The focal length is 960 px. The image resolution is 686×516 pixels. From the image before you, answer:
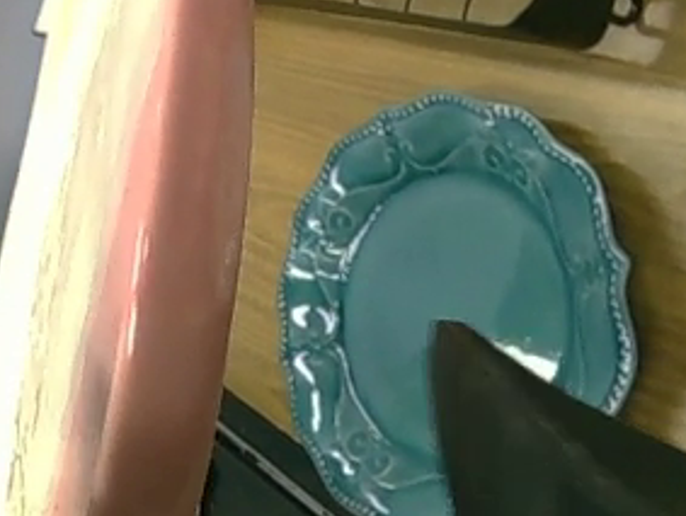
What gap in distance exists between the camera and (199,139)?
4.32 inches

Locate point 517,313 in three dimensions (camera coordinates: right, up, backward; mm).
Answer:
(73, -23, -417)

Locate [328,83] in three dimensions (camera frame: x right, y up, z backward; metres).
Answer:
(-0.008, 0.096, -0.519)

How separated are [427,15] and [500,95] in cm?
5.0

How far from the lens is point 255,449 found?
554 mm

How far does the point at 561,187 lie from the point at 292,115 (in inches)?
7.85

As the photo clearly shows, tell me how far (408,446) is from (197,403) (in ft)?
1.168

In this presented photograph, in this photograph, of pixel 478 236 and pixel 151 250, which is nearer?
pixel 151 250

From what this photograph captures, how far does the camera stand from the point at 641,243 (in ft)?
1.261

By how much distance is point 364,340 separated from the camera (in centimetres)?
48.0

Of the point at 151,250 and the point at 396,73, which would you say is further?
the point at 396,73

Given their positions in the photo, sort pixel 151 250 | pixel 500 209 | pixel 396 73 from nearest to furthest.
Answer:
pixel 151 250 < pixel 500 209 < pixel 396 73

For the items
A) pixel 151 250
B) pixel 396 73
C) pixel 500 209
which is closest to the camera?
pixel 151 250

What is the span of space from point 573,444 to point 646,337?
302mm

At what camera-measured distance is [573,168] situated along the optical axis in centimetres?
38.0

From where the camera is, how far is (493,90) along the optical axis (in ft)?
1.446

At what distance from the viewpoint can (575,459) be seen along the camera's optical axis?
9.1 centimetres

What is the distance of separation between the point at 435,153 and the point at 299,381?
0.139m

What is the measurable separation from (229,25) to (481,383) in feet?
0.175

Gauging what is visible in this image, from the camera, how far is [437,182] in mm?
449

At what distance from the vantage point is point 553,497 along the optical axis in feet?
0.303

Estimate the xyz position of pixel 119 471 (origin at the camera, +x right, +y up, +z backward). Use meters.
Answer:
(-0.026, -0.025, -0.109)
